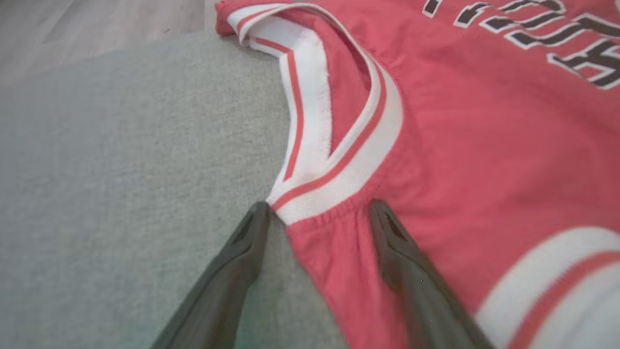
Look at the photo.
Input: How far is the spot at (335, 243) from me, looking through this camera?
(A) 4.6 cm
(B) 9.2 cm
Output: (B)
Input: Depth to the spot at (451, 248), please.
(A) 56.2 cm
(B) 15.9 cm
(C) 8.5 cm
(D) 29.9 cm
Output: (C)
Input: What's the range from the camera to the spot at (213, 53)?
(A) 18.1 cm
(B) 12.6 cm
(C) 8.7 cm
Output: (A)
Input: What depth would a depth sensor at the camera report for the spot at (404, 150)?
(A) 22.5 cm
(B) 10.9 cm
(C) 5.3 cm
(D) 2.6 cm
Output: (B)
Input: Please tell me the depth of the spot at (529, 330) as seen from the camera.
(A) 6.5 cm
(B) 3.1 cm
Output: (A)
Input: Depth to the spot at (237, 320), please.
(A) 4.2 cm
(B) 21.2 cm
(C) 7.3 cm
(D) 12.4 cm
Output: (C)
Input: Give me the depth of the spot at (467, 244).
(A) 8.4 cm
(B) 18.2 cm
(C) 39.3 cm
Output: (A)
